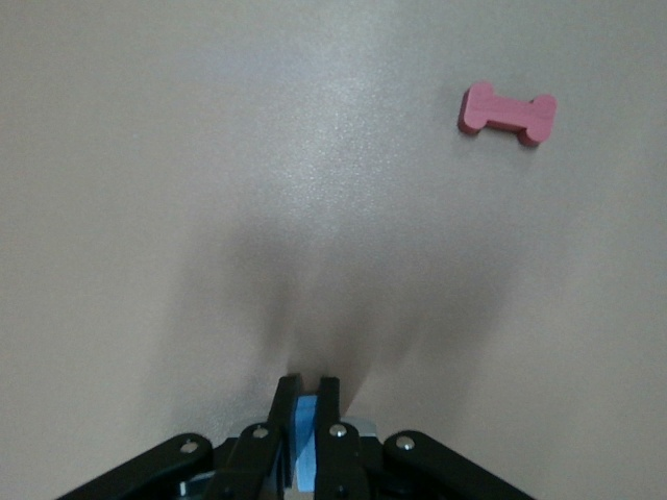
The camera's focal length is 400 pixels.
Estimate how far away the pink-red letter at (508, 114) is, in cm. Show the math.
Real size ≈ 3.4 cm
Edges: (460, 105), (552, 123)
Size in pixels = √((552 − 460)² + (123 − 105)²) = 94 px
Depth = focal length × real size ÷ size in pixels = 400 × 3.4 ÷ 94 = 14.5 cm
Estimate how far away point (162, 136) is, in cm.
15.2
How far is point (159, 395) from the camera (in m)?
0.16
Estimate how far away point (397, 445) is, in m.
0.11
